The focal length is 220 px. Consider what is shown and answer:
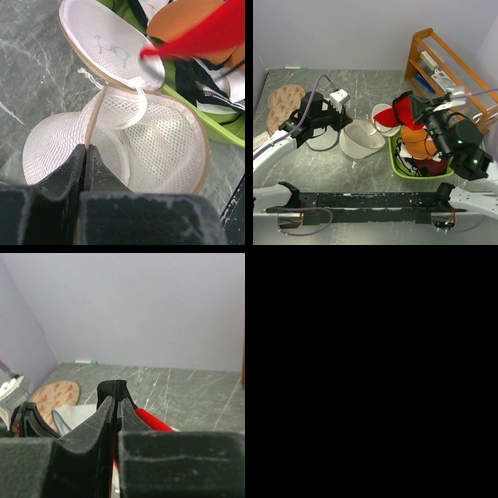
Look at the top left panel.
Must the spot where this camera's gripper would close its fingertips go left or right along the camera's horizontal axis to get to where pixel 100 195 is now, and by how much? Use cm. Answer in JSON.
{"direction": "right", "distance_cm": 2.0}

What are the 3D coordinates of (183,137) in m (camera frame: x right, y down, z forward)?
(0.065, 0.016, 0.246)

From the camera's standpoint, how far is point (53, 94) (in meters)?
0.34

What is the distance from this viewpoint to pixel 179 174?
0.24 meters

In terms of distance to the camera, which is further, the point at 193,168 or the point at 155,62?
the point at 155,62

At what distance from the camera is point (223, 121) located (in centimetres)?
41.1

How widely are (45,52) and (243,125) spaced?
36.4 centimetres

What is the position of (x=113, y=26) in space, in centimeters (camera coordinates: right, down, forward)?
(-1.3, -13.3, 30.6)

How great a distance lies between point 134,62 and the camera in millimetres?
290

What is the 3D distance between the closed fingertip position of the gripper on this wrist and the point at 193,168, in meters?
0.13

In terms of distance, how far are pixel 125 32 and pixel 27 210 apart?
318mm

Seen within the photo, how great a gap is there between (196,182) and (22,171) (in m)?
0.23

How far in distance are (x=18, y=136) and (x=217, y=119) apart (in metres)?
0.34

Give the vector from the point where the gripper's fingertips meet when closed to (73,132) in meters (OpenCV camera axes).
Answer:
(-0.017, -0.010, 0.027)

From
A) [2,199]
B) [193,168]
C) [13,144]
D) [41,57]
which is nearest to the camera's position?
[2,199]

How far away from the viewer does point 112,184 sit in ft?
0.27

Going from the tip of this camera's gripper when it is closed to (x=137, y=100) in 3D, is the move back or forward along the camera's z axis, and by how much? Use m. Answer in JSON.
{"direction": "forward", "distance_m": 0.081}

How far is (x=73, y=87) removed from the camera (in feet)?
1.17

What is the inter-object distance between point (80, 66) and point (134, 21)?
11.8 centimetres

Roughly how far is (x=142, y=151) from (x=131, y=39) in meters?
0.16

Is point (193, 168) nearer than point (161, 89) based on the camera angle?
Yes

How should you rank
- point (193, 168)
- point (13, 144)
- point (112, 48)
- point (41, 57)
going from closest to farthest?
point (193, 168) → point (112, 48) → point (13, 144) → point (41, 57)

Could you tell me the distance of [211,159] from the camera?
392mm

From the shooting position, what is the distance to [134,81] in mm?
248

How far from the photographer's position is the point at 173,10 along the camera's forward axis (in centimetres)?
32.6

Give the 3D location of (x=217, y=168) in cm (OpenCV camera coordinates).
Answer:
(15.9, 7.7, 39.1)
